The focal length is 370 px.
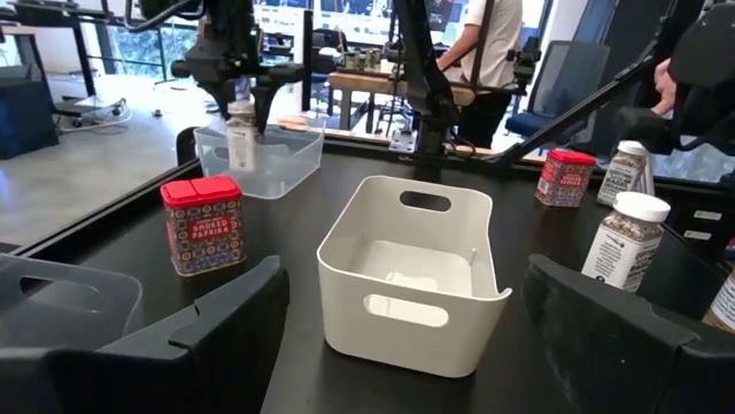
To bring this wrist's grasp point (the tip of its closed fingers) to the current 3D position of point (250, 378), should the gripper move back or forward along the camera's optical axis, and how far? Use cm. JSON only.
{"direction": "back", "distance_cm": 2.9}

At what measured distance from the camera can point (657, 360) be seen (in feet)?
0.20

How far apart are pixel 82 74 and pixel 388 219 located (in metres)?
4.75

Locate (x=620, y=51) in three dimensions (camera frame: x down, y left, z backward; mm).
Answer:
(-998, -1566, -2307)

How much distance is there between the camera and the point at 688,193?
0.71m

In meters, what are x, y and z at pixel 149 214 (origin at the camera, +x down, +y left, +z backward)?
(0.005, 0.304, -0.508)

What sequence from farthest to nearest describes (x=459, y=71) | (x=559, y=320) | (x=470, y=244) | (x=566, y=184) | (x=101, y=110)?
(x=101, y=110)
(x=459, y=71)
(x=566, y=184)
(x=470, y=244)
(x=559, y=320)

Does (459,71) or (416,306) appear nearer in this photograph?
(416,306)

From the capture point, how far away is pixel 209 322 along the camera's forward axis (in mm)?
67

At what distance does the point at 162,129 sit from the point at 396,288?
12.202 ft

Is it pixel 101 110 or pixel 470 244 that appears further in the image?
pixel 101 110

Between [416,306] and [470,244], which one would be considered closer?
[416,306]

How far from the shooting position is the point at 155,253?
428 millimetres

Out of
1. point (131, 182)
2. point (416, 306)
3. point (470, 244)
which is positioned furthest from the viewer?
point (131, 182)

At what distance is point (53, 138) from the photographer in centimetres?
285.2

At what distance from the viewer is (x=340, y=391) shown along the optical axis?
0.953 feet

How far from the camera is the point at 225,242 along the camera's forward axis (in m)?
0.39

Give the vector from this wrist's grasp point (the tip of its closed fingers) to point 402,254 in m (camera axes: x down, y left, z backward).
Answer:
(0.035, -0.029, -0.350)

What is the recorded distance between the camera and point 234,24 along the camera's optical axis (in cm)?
46.0

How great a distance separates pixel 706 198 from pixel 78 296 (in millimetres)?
988

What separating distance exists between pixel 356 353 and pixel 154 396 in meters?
0.28

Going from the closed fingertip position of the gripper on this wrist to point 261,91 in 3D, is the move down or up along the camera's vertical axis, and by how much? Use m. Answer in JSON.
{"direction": "up", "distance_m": 0.181}

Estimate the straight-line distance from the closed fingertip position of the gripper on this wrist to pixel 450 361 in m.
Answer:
0.22

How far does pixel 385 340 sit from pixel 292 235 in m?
0.23

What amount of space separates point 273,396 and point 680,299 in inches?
19.42

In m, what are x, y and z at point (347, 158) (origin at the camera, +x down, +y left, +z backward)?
(-0.109, 0.049, -0.776)

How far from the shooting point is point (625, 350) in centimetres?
6.8
